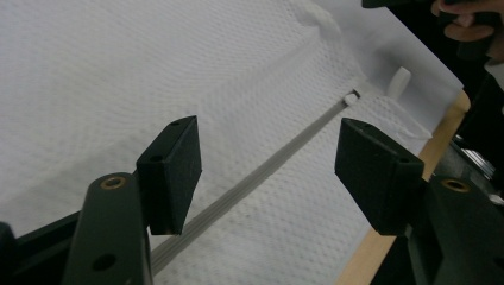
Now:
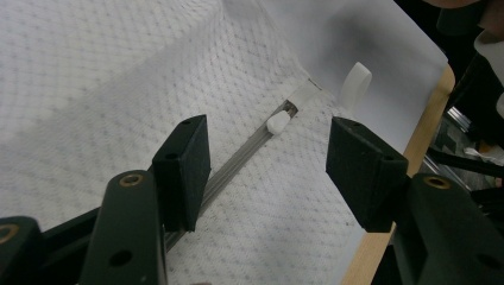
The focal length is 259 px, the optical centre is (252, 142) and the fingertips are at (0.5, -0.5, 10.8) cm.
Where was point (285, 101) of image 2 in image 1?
[353, 89]
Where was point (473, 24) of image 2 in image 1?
[483, 52]
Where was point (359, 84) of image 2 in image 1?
[402, 81]
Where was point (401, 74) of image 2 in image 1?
[426, 89]
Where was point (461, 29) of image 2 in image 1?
[475, 55]
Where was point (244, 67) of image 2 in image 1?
[327, 67]
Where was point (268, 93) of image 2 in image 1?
[342, 84]
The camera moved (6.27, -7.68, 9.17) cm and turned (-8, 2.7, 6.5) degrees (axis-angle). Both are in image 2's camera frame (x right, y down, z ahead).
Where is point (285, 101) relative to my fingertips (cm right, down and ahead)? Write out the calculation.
In image 1: (353, 89)
Lens distortion: small
Corrected for the turn = (353, 89) rotated by (8, -2.7, -6.5) degrees = (334, 40)
Disparity in y = 40 − 101 = -61 px
Pixels from centre = 40 − 142 = -102 px
Depth = (focal length × move down − pixels from centre × move ahead) ÷ disparity = (259 × (-7.68) − (-102) × 9.17) ÷ (-61) = (-1989.12 − (-935.34)) ÷ (-61) = -1053.78 ÷ (-61) = 17.3 cm
Right of the camera = (x − centre x) × depth ÷ focal length = (285 − 252) × 17.3 ÷ 259 = 2.2 cm
Down from the camera = (y − centre y) × depth ÷ focal length = (101 − 142) × 17.3 ÷ 259 = -2.7 cm
Offset = (right, down, depth) − fingertips = (2.2, -2.7, 17.3) − (0.5, -0.5, 10.8) = (1.7, -2.2, 6.5) cm
Between the fingers? no
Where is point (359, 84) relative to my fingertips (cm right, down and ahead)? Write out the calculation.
In image 1: (402, 81)
Lens distortion: small
Corrected for the turn = (402, 81) rotated by (8, -2.7, -6.5) degrees = (383, 27)
Disparity in y = 27 − 84 = -57 px
Pixels from centre = 27 − 142 = -115 px
Depth = (focal length × move down − pixels from centre × move ahead) ÷ disparity = (259 × (-7.68) − (-115) × 9.17) ÷ (-57) = (-1989.12 − (-1054.55)) ÷ (-57) = -934.57 ÷ (-57) = 16.4 cm
Right of the camera = (x − centre x) × depth ÷ focal length = (359 − 252) × 16.4 ÷ 259 = 6.8 cm
Down from the camera = (y − centre y) × depth ÷ focal length = (84 − 142) × 16.4 ÷ 259 = -3.7 cm
Offset = (right, down, depth) − fingertips = (6.8, -3.7, 16.4) − (0.5, -0.5, 10.8) = (6.3, -3.2, 5.6) cm
Between the fingers? no
